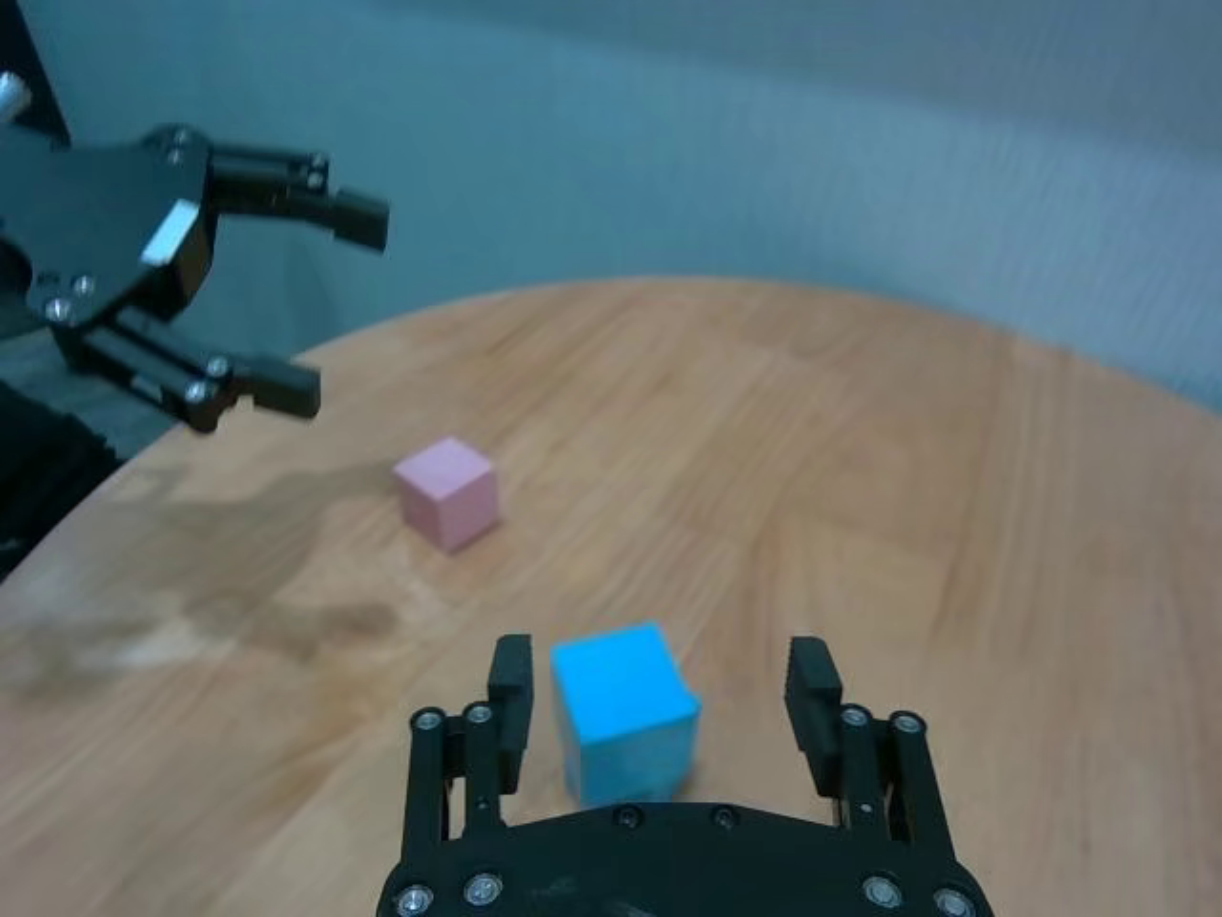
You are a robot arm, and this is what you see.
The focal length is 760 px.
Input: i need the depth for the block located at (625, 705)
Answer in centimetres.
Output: 18.6 cm.
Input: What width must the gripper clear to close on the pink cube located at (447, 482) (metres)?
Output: 0.043 m.
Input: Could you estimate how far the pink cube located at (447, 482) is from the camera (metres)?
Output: 0.300 m.
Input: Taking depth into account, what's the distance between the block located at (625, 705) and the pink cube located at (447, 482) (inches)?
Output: 5.6 in.
